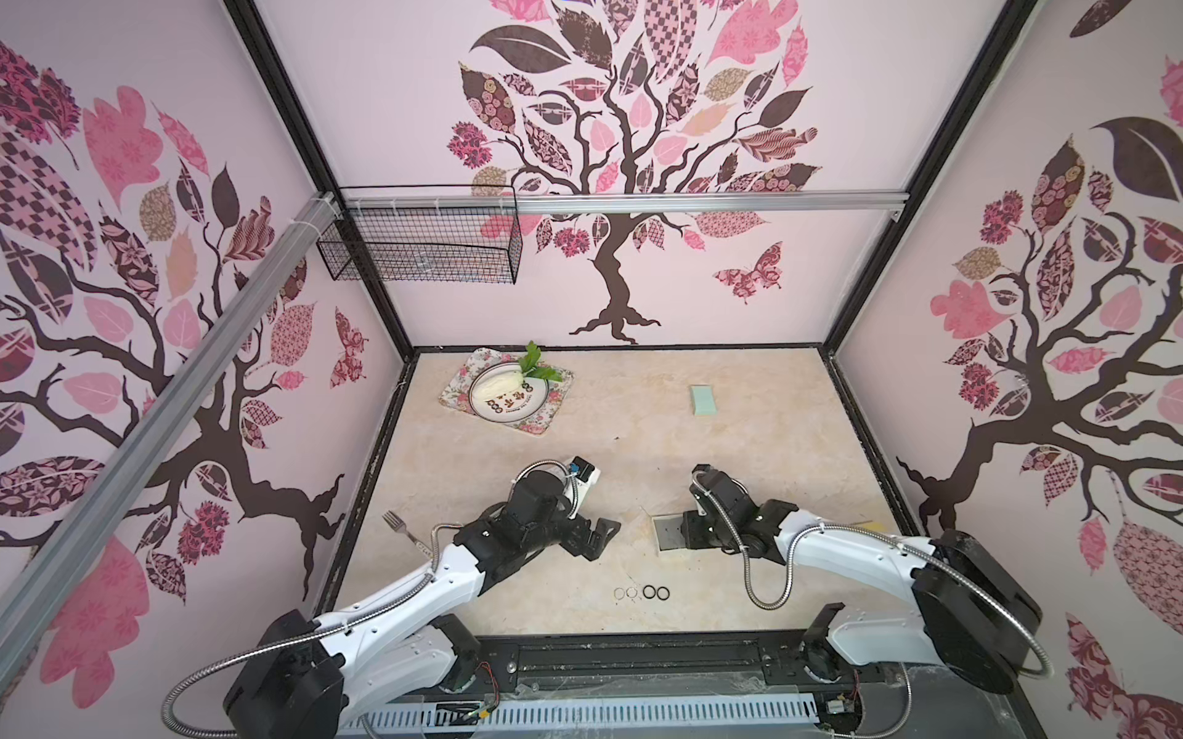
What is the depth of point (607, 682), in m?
0.737
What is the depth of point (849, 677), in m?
0.731
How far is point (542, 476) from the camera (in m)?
0.653
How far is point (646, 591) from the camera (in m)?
0.832
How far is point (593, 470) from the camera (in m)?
0.727
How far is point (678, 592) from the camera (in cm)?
83.2
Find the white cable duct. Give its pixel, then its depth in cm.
(636, 712), 71.4 cm
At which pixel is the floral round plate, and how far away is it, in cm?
(501, 393), 109.4 cm
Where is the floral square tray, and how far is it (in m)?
(492, 385), 1.082 m
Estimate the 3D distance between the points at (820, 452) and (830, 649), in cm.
47.4
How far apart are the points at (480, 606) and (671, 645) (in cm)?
34.8
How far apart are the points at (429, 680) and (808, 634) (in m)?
0.552
